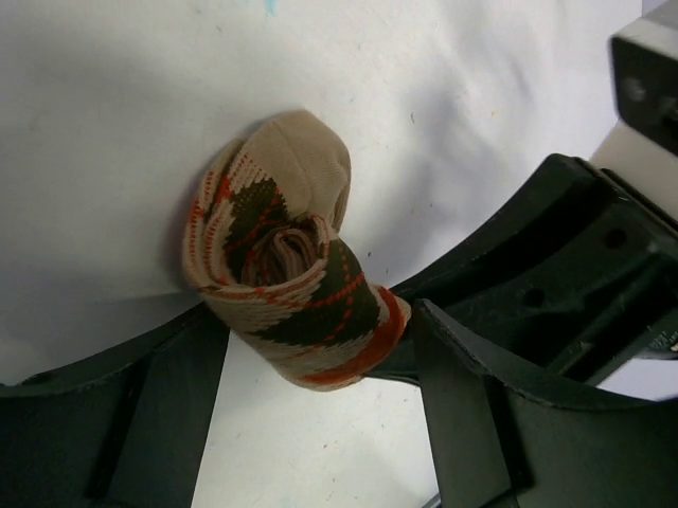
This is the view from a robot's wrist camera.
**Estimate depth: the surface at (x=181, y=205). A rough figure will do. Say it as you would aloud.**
five inches

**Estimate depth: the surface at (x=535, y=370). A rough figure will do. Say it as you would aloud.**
three inches

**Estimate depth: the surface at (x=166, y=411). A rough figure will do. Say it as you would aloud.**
four inches

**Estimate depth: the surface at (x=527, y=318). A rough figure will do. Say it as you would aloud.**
six inches

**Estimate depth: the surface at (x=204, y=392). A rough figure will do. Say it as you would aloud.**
five inches

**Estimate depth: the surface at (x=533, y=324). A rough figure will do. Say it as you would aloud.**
seven inches

